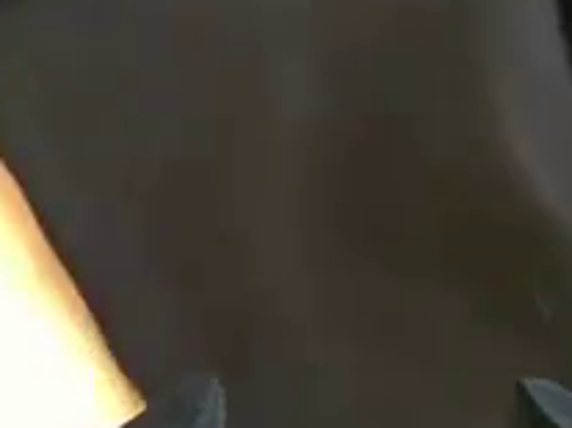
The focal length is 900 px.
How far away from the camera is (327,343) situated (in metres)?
0.144

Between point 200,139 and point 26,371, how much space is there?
1.86 inches

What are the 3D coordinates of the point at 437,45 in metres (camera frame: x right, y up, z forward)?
(0.027, 0.030, 0.161)

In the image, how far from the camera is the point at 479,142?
0.511 ft

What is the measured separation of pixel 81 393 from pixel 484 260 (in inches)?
2.74

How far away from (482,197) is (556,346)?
0.028 m

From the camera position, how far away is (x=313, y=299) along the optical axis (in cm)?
14.5

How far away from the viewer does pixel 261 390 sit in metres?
0.139

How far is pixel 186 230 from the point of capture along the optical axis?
145 mm

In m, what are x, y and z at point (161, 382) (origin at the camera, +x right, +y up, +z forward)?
(-0.019, -0.026, 0.137)

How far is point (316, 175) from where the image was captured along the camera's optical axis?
0.152 m

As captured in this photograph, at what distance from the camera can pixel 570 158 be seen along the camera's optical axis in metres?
0.161

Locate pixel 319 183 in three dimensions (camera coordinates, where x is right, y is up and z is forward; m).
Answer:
(0.005, 0.005, 0.151)

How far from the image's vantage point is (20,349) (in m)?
0.132

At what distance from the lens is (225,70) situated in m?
0.155

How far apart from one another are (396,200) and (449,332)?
24 mm
